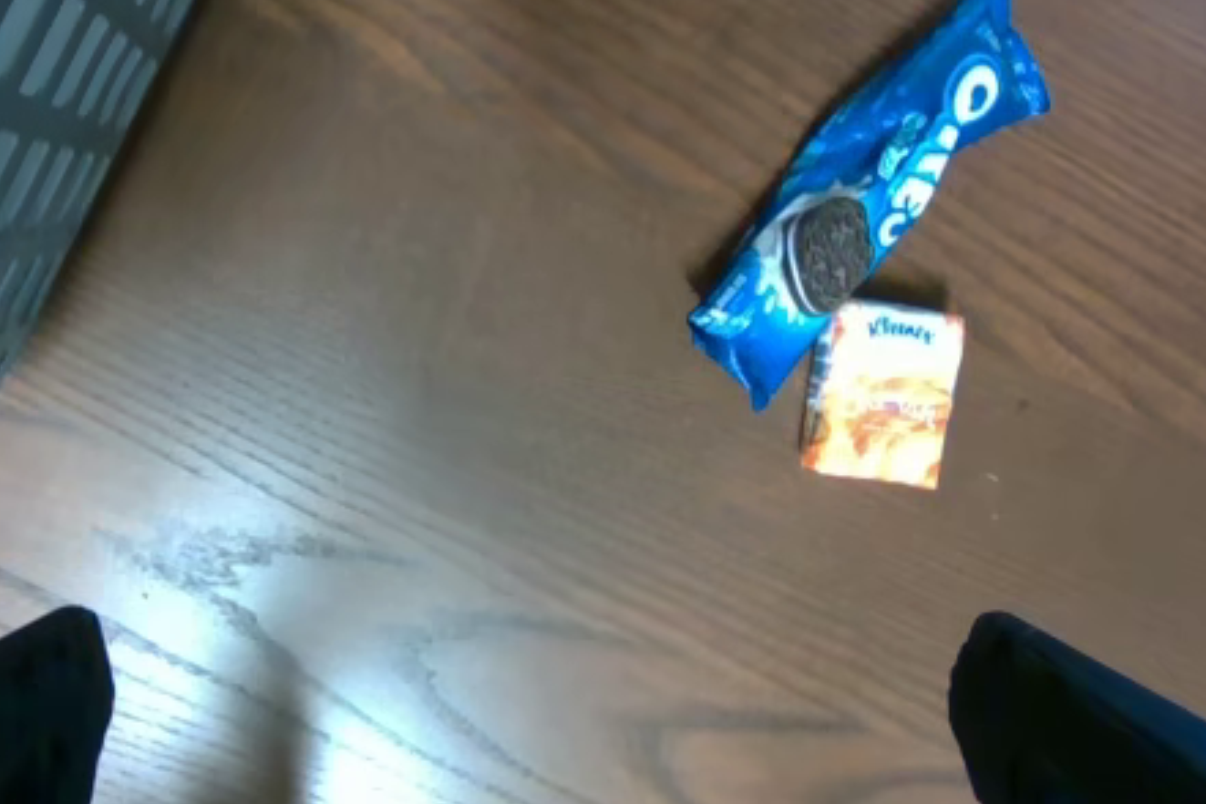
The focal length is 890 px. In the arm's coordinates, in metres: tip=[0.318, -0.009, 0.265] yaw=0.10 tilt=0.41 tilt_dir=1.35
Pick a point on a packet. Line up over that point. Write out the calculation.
Packet: at (961, 88)
Going straight down, the gripper lands at: (432, 385)
Error right in the image ~ 0.199 m
Error up in the image ~ 0.118 m
Image right, in the arm's axes = (cos(yaw), sin(yaw)) = (cos(0.10), sin(0.10)) = (0.995, 0.100)
Image up, in the arm's axes = (-sin(yaw), cos(yaw)) = (-0.100, 0.995)
Move = error right * image right + error up * image up = 0.199 * (0.995, 0.100) + 0.118 * (-0.100, 0.995) = (0.186, 0.137) m
New position = tip + move = (0.318, -0.009) + (0.186, 0.137) = (0.504, 0.128) m
Length of the move = sqrt(0.186**2 + 0.137**2) = 0.231 m
Lined up before moving (within 0.02 m)? 0.231 >= 0.02, so no
